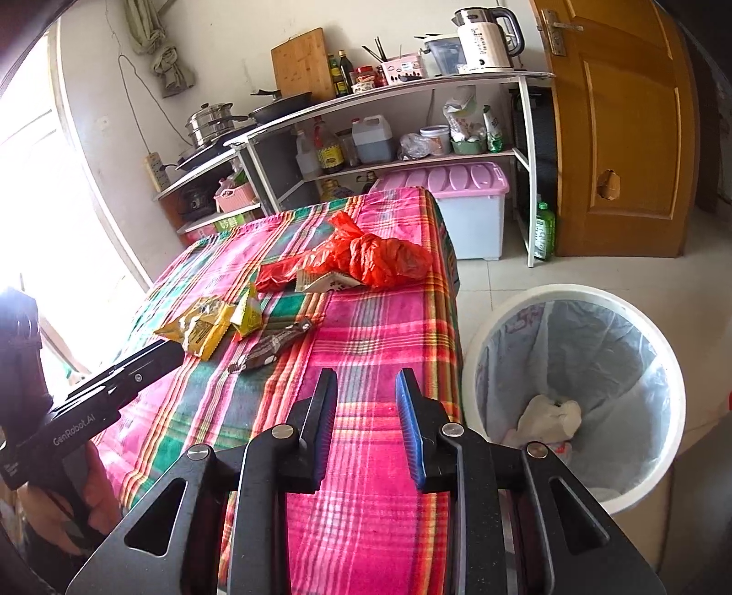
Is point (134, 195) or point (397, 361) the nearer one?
point (397, 361)

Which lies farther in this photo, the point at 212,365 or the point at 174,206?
the point at 174,206

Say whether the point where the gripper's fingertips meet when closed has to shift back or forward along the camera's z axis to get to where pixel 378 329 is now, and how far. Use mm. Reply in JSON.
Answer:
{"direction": "forward", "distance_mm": 109}

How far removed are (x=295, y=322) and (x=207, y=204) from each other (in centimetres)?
134.3

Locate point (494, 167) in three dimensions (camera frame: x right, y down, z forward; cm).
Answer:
(54.0, -58.2, 97.1)

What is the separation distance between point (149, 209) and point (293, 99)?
0.945m

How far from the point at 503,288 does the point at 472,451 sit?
98.9 centimetres

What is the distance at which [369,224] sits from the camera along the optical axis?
0.390 metres

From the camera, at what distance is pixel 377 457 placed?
0.155 meters

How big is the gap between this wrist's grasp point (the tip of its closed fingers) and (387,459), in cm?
6.1

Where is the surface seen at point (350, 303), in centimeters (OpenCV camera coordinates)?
(-1.4, -0.4, 27.2)

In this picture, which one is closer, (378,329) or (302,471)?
(302,471)

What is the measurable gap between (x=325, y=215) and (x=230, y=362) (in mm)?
310

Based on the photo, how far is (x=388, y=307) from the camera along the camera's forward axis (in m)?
0.254

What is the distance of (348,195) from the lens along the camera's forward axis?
130.4 centimetres

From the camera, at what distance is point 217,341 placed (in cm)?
28.1

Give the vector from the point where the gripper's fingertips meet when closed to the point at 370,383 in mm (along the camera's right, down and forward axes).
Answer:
(3, 18, 69)

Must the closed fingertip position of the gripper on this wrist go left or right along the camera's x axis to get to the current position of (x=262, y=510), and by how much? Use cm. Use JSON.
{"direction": "left", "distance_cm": 2.3}

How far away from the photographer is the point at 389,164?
1.094 metres

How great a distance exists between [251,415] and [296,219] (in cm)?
39.4

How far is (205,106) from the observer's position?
3.101ft

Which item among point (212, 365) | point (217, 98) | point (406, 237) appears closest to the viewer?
point (212, 365)

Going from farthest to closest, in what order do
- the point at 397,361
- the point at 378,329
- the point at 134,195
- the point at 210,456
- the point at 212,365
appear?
the point at 134,195, the point at 212,365, the point at 378,329, the point at 397,361, the point at 210,456

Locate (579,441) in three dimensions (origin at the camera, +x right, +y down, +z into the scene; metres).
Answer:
(0.291, 0.181, 0.265)

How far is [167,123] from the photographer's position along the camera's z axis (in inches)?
41.78

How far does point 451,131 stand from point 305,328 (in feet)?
3.596

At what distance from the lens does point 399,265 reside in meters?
0.243
